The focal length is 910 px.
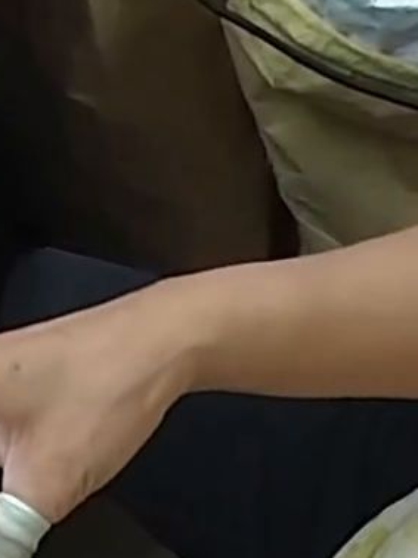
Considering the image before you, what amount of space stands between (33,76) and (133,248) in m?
0.207

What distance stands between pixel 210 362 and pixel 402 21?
0.351 meters

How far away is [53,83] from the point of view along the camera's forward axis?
2.527 feet

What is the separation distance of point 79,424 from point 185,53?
0.556 meters

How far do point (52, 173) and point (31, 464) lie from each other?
0.572 metres

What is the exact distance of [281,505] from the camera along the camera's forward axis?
2.137ft

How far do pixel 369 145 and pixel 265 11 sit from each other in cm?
20.5

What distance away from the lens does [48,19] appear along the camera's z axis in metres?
0.724

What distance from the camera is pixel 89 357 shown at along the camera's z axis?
300mm

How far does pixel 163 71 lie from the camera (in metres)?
0.796

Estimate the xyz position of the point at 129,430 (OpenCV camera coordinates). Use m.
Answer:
(-0.026, 0.050, 0.298)

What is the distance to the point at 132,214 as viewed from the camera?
0.876 m

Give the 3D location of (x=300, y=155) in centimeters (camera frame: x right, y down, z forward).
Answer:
(8.3, -11.4, 87.2)

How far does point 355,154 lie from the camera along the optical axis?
0.842m

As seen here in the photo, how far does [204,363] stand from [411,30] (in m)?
0.356

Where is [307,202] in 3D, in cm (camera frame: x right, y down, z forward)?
(9.6, -7.5, 93.2)

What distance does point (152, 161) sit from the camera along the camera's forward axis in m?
0.847

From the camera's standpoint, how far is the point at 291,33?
647mm
